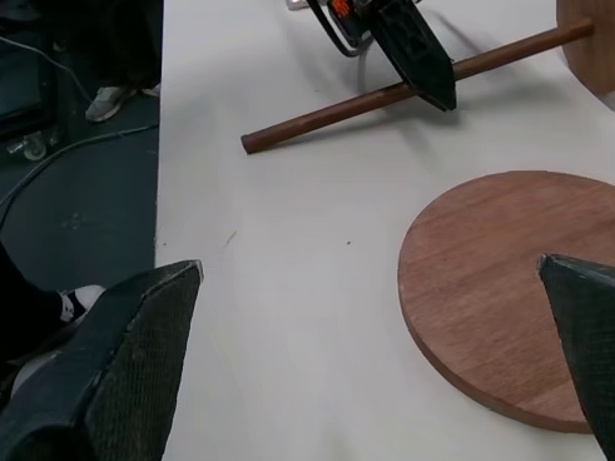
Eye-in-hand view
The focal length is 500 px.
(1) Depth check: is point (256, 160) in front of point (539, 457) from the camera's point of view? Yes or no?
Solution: No
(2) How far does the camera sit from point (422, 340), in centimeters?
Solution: 21.2
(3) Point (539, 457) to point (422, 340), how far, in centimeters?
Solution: 6.2
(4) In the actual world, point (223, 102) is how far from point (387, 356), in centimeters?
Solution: 25.3
